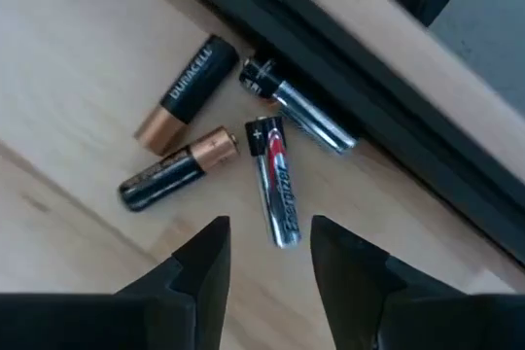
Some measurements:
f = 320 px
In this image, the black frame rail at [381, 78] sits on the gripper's right.
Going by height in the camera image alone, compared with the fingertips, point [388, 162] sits higher.
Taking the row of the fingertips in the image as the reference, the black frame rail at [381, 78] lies above it.
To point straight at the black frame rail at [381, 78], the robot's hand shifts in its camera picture up.
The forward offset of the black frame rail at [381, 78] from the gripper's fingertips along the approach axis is 1.5 cm.
